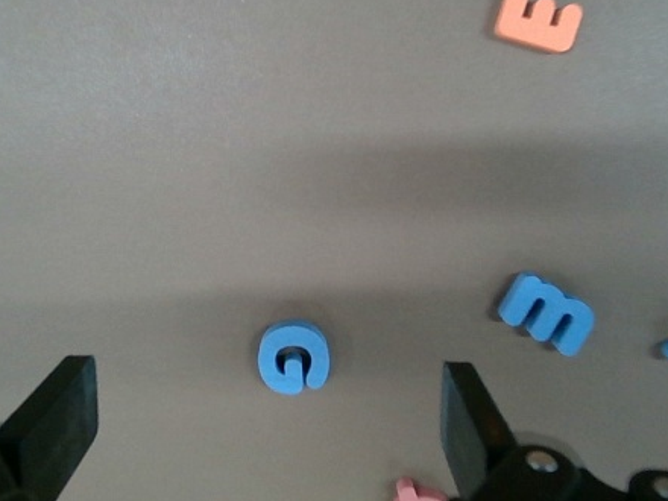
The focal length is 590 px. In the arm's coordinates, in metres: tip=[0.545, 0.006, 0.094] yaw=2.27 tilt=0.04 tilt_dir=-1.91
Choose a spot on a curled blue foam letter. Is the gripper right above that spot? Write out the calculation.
Curled blue foam letter: pixel (293, 342)
Spot straight below the gripper: (288, 293)
Error right in the picture: about 0.002 m
Error up in the picture: about -0.020 m
Picture right, in the arm's axes = (cos(yaw), sin(yaw)) = (cos(2.27), sin(2.27)) = (-0.644, 0.765)
Picture up, in the arm's axes = (-sin(yaw), cos(yaw)) = (-0.765, -0.644)
Move = error right * picture right + error up * picture up = 0.002 * (-0.644, 0.765) + (-0.020) * (-0.765, -0.644) = (0.014, 0.014) m
Goal = tip + move = (0.545, 0.006) + (0.014, 0.014) = (0.559, 0.020) m
Distance to move = sqrt(0.014^2 + 0.014^2) = 0.01980 m
Lined up (within 0.02 m)? 0.01980 < 0.02, so yes
